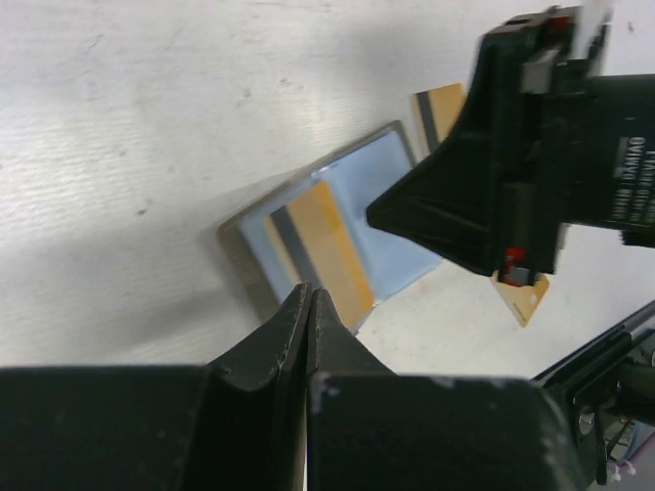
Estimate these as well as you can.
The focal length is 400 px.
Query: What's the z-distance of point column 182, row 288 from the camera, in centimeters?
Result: Maybe 20.8 cm.
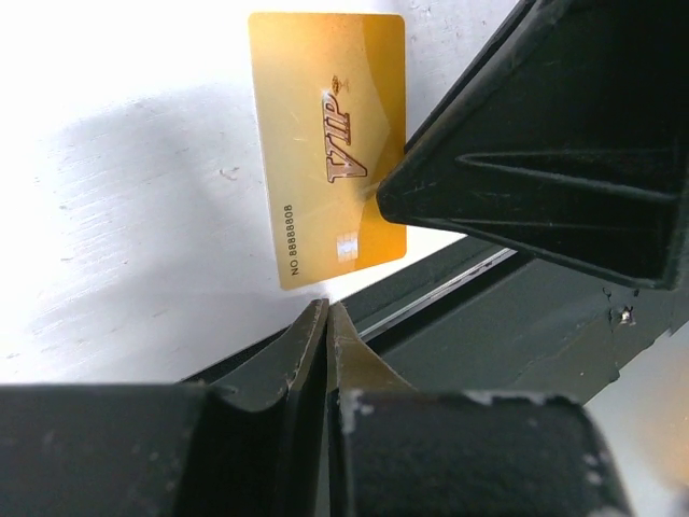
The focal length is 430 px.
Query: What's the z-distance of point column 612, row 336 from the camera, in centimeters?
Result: Maybe 27.2 cm.
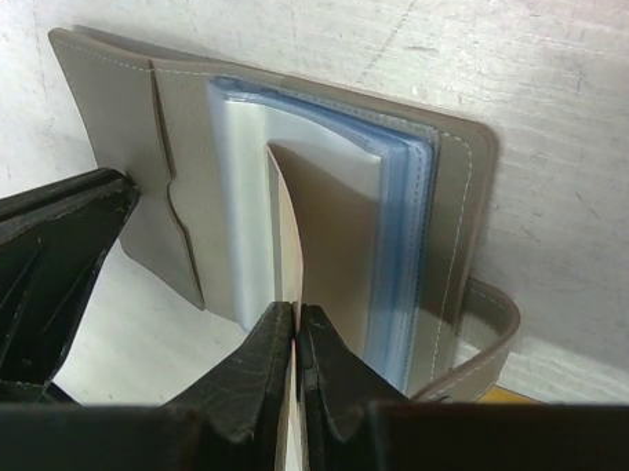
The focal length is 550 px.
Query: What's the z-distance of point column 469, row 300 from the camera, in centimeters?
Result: Maybe 14.2 cm.
